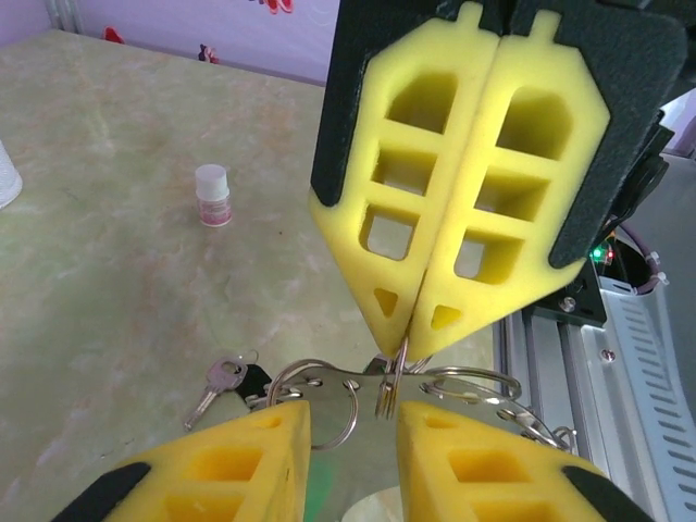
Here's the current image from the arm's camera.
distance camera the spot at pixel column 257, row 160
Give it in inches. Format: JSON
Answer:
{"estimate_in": 18.9}
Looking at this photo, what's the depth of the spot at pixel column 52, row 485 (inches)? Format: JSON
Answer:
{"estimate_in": 9.0}
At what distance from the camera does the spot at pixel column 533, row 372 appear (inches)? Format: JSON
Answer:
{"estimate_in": 12.7}
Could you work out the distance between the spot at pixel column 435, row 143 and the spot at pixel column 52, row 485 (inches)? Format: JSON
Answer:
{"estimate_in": 10.7}
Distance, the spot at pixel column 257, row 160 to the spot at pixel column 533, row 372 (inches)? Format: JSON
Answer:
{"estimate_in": 13.8}
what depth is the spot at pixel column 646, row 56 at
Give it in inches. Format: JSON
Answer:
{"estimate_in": 2.6}
